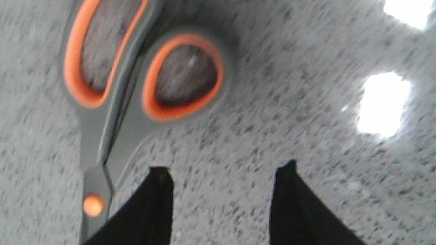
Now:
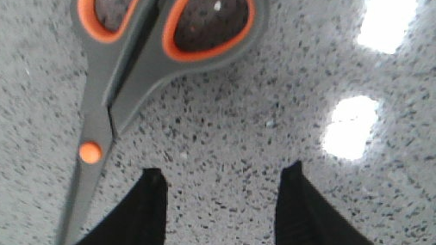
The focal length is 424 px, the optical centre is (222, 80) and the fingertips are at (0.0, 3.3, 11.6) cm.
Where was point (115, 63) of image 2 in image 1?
[103, 124]
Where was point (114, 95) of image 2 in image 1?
[107, 152]
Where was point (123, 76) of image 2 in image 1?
[113, 134]
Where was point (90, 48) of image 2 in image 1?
[81, 111]
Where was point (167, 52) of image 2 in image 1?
[148, 113]
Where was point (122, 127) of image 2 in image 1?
[118, 181]
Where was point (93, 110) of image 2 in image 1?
[90, 168]
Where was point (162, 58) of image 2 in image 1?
[144, 119]
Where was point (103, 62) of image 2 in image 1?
[93, 124]
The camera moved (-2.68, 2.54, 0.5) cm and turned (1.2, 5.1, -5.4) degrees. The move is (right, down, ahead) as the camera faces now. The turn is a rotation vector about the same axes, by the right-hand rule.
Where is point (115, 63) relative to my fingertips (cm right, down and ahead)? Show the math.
Same point in image 1: (103, 124)
Lens distortion: small
With the camera's turn undone = (103, 124) rotated by (-1.2, -5.1, 5.4) degrees = (57, 121)
Parallax in x = 57 - 115 = -58 px
Pixels from centre = 57 - 222 = -165 px
Depth = (focal length × move right - pixels from centre × move ahead) / parallax = (424 × (-2.68) - (-165) × 0.5) / (-58) = (-1136.32 - (-82.5)) / (-58) = -1053.82 / (-58) = 18.2 cm
Right of the camera = (x - centre x) × depth / focal length = (115 - 222) × 18.2 / 424 = -4.6 cm
Down from the camera = (y - centre y) × depth / focal length = (63 - 80) × 18.2 / 424 = -0.7 cm
Offset = (right, down, depth) - fingertips = (-4.6, -0.7, 18.2) - (0.0, 3.3, 11.6) = (-4.6, -4.0, 6.6) cm
Between the fingers? no
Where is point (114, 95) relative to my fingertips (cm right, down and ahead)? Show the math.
Same point in image 1: (107, 152)
Lens distortion: small
With the camera's turn undone = (107, 152) rotated by (-1.2, -5.1, 5.4) degrees = (58, 150)
Parallax in x = 58 - 114 = -56 px
Pixels from centre = 58 - 222 = -164 px
Depth = (focal length × move right - pixels from centre × move ahead) / parallax = (424 × (-2.68) - (-164) × 0.5) / (-56) = (-1136.32 - (-82)) / (-56) = -1054.32 / (-56) = 18.8 cm
Right of the camera = (x - centre x) × depth / focal length = (114 - 222) × 18.8 / 424 = -4.8 cm
Down from the camera = (y - centre y) × depth / focal length = (95 - 80) × 18.8 / 424 = 0.7 cm
Offset = (right, down, depth) - fingertips = (-4.8, 0.7, 18.8) - (0.0, 3.3, 11.6) = (-4.8, -2.6, 7.2) cm
Between the fingers? no
